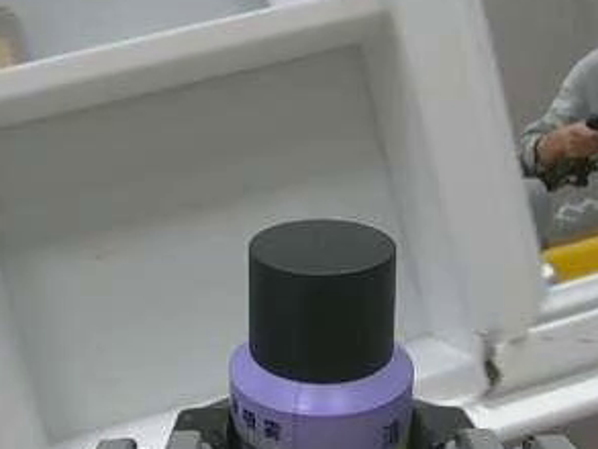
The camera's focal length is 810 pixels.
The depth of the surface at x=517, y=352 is 42 cm.
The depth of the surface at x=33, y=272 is 47 cm.
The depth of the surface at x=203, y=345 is 49 cm.
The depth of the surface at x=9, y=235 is 47 cm.
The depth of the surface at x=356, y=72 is 49 cm.
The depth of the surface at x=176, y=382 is 49 cm.
